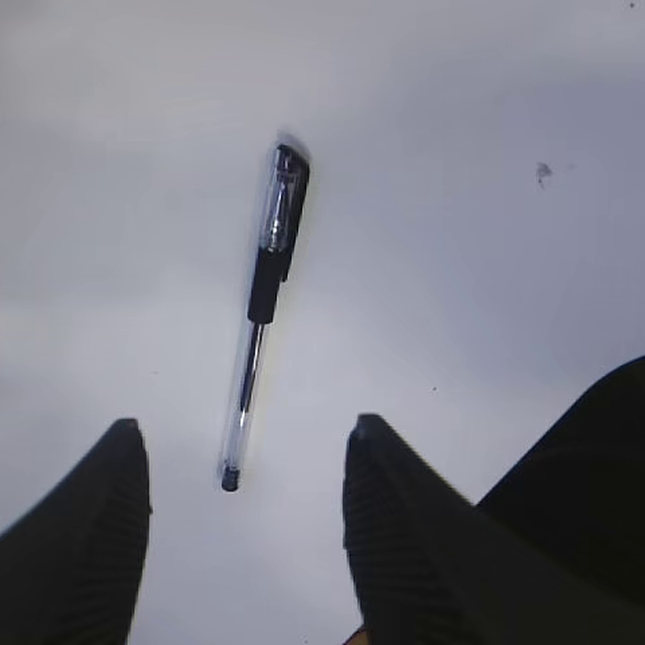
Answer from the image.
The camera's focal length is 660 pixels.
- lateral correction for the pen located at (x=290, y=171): 2 centimeters to the right
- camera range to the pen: 23 centimeters
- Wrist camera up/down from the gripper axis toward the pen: up
